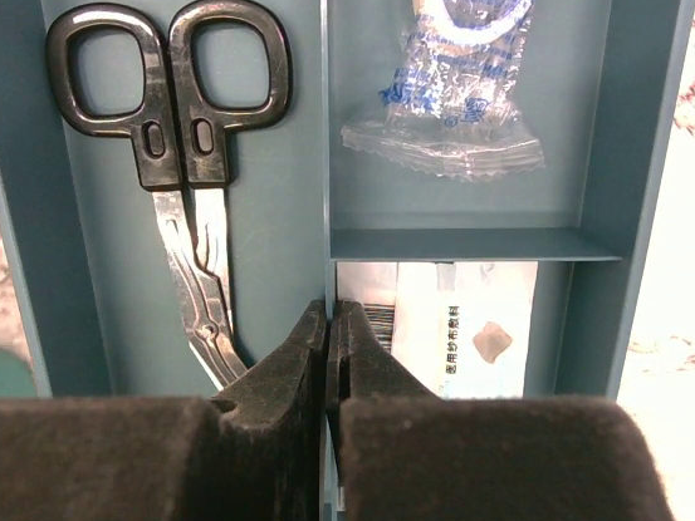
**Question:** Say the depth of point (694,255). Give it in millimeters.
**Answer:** ~224 mm.

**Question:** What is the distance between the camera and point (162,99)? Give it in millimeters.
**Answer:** ~140 mm.

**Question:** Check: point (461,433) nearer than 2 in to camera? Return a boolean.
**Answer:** True

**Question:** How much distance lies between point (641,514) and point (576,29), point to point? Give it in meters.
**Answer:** ~0.147 m.

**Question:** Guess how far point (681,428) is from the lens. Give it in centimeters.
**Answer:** ~24.6 cm.

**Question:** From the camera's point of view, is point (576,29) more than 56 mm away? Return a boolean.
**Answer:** True

